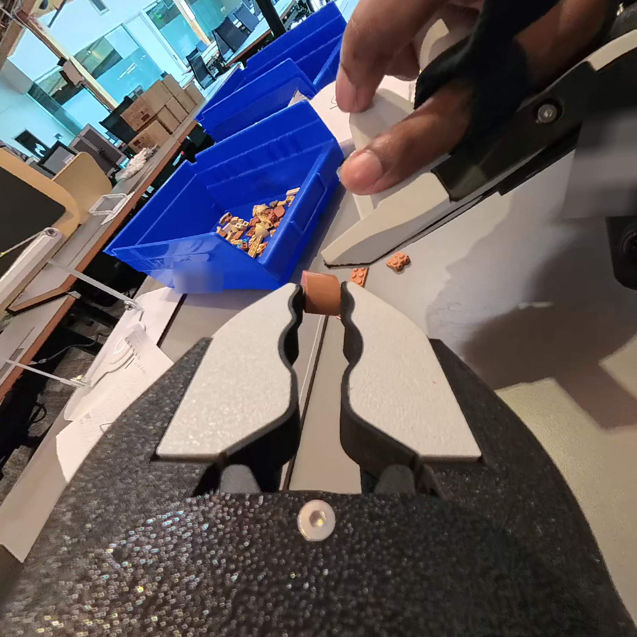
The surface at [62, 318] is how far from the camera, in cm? 146.9 centimetres.
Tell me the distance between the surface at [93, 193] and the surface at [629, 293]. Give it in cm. 218.4 centimetres.
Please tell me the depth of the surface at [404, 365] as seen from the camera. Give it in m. 0.084 metres.
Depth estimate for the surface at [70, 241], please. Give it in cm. 186.6 centimetres.
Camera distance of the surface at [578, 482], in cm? 14.3 centimetres.
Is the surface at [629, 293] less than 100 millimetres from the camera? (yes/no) No.
